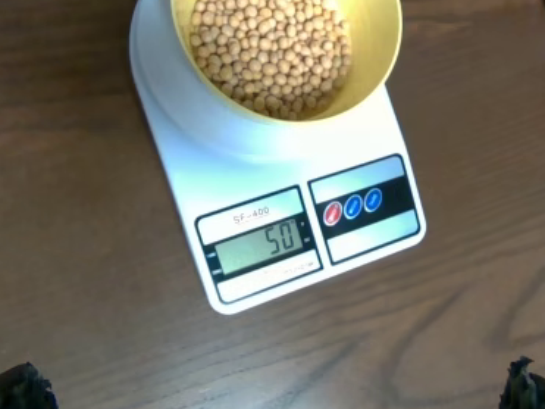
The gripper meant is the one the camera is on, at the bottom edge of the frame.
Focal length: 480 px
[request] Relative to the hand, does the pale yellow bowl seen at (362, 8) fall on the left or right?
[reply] Right.
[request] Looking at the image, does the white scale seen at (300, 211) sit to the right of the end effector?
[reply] Yep.
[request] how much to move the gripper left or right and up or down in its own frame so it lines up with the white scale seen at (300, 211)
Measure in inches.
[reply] Right: 0.5 in and down: 1.8 in.
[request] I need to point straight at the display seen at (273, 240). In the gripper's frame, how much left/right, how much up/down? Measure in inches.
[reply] Left: 0.1 in and down: 2.4 in.
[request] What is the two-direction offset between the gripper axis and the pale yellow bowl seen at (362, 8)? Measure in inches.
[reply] Right: 1.8 in and up: 2.6 in.
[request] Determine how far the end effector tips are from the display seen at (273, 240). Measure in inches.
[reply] 7.9 in.
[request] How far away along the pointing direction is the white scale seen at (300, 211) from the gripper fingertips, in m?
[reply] 0.199 m.
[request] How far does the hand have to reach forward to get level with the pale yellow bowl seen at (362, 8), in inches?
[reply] 9.0 in.
